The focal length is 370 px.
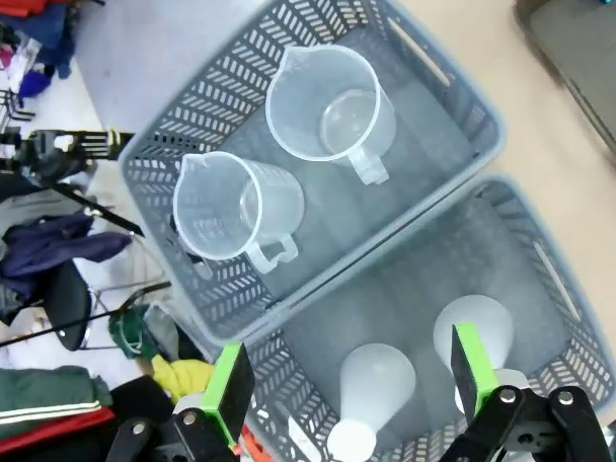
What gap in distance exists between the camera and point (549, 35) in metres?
0.295

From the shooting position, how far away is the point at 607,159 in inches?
11.40

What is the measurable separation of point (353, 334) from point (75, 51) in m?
2.604

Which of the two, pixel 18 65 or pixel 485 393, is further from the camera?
pixel 18 65

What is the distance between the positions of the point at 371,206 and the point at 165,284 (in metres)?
1.503

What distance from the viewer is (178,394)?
4.432 feet

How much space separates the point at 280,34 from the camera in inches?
12.89

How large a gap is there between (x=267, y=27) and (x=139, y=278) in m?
1.690

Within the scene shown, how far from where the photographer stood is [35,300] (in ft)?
4.607

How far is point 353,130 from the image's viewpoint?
38.2 cm

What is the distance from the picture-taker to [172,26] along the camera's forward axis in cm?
159.1

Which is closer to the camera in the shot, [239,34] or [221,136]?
[239,34]

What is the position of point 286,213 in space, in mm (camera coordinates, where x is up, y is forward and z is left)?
(17, 362, 21)

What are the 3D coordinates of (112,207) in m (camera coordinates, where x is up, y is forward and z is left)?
(0.126, 1.699, 0.995)

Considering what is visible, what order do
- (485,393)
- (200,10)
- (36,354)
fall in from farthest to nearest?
(36,354) → (200,10) → (485,393)

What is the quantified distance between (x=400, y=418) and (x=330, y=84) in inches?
14.95

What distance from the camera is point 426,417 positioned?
0.373 meters

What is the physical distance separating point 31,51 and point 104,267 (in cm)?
157.9

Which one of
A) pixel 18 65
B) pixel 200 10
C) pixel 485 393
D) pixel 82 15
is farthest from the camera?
pixel 82 15

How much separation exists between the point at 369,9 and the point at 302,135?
0.456 feet

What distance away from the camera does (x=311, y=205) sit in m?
0.407

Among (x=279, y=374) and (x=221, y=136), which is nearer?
(x=279, y=374)

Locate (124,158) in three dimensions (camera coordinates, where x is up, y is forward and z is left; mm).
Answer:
(76, 346, 191)
